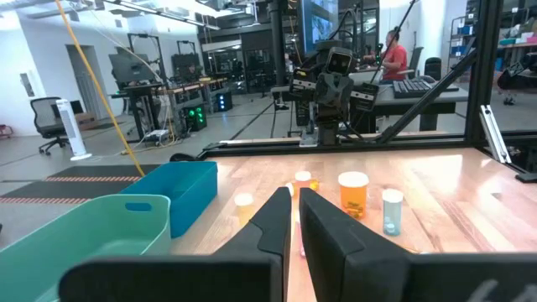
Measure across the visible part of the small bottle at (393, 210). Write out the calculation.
Physical span ≈ 6.6 cm
Edges: (393, 189), (393, 235)
Span in pixels = 235 - 189 = 46 px
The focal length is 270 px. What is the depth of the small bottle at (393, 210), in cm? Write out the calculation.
Distance = focal length × physical span / span in pixels = 270 × 6.6 / 46 = 38.7 cm
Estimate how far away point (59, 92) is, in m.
5.538
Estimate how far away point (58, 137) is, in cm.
453.9
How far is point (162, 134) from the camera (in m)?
4.335
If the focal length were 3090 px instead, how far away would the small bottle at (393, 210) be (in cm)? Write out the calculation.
Distance = focal length × physical span / span in pixels = 3090 × 6.6 / 46 = 443.3 cm
